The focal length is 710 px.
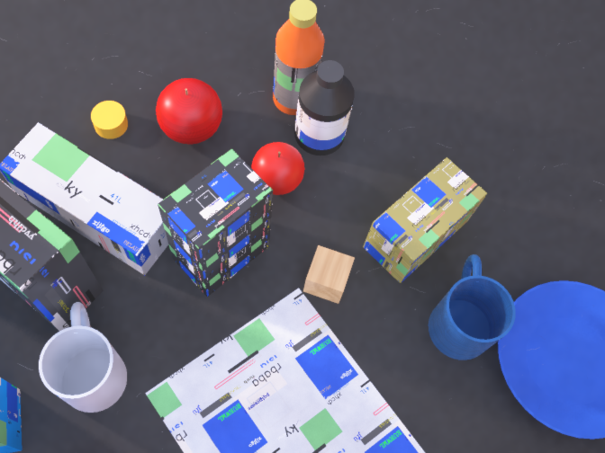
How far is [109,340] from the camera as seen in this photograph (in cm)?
79.1

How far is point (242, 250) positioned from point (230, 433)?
19.9 cm

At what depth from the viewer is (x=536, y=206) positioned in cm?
89.6

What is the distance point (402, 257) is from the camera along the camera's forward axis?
78.8 centimetres

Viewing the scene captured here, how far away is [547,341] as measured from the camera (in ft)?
2.700

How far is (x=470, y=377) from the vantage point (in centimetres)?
80.3

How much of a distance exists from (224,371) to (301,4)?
41.7 cm

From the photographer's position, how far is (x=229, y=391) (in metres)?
0.778

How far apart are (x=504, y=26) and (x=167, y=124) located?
0.502 meters

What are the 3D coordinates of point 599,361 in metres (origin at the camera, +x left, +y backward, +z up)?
(-0.338, -0.817, -0.155)

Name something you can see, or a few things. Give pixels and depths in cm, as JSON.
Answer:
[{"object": "box", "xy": [423, 219], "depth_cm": 79.3}, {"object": "bottle", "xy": [296, 54], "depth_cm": 81.2}, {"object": "mug", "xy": [83, 366], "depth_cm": 77.4}]

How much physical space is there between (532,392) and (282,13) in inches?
23.43

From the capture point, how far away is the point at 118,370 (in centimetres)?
72.5

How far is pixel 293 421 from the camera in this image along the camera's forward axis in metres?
0.770

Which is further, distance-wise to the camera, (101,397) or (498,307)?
(498,307)

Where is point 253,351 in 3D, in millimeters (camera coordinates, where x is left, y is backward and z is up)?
(56, -797, -142)

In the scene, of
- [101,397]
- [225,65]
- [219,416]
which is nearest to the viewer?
[101,397]
